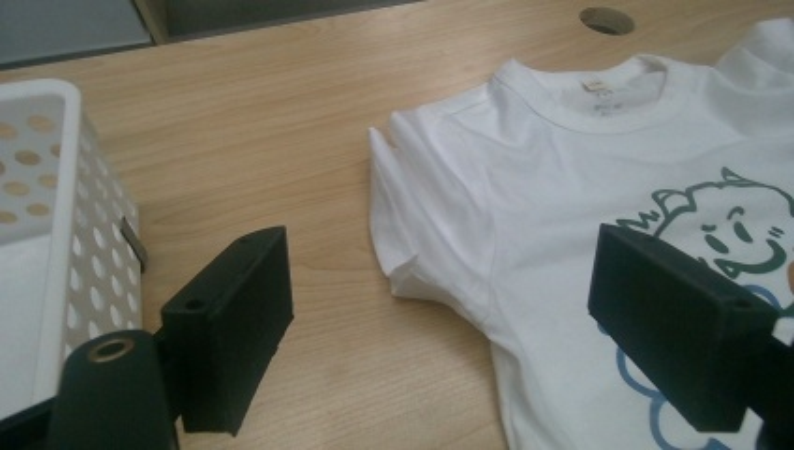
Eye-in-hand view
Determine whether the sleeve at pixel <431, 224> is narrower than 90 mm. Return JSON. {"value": true}
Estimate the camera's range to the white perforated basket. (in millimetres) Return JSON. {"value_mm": 127}
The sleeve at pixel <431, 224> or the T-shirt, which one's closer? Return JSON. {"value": "sleeve"}
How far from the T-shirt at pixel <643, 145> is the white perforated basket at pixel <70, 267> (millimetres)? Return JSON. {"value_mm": 313}
